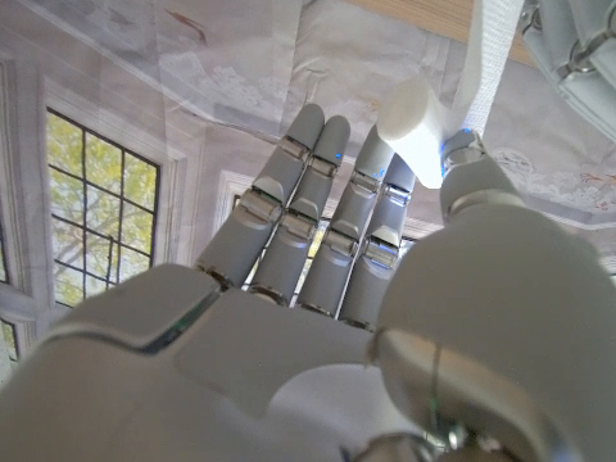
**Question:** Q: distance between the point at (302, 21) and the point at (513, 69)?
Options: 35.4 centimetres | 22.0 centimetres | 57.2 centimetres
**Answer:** 35.4 centimetres

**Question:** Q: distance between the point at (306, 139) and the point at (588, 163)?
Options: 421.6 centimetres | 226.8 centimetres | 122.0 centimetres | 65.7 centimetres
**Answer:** 65.7 centimetres

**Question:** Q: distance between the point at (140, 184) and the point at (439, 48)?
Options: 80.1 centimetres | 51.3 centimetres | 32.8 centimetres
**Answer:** 51.3 centimetres

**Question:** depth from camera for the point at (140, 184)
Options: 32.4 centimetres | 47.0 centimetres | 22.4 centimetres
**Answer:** 47.0 centimetres

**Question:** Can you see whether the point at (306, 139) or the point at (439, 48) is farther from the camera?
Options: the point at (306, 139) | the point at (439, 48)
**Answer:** the point at (439, 48)

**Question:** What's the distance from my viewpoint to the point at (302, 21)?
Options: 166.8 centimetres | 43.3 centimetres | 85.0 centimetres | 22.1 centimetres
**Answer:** 43.3 centimetres

